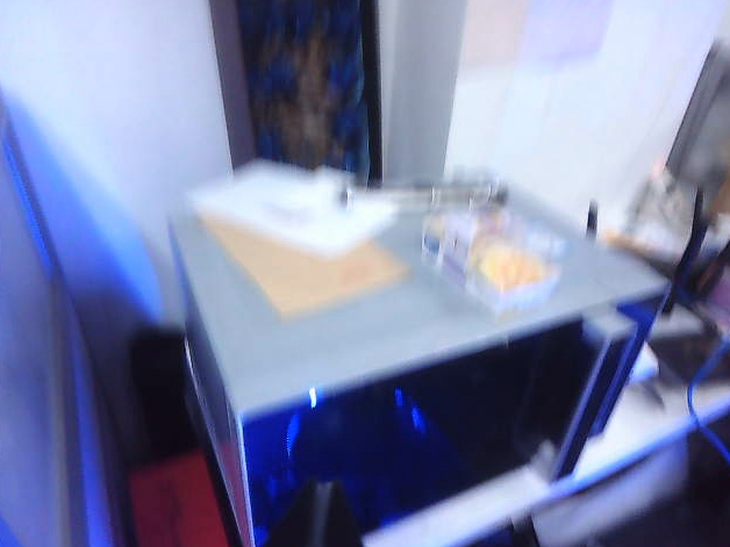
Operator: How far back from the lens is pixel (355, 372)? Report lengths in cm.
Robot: 41
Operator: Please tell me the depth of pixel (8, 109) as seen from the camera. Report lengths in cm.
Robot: 72
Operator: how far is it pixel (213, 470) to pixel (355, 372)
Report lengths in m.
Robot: 0.42
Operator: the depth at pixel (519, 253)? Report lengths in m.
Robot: 0.49
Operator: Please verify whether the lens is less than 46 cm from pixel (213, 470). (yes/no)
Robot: no
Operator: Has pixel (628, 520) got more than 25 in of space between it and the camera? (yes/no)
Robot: yes
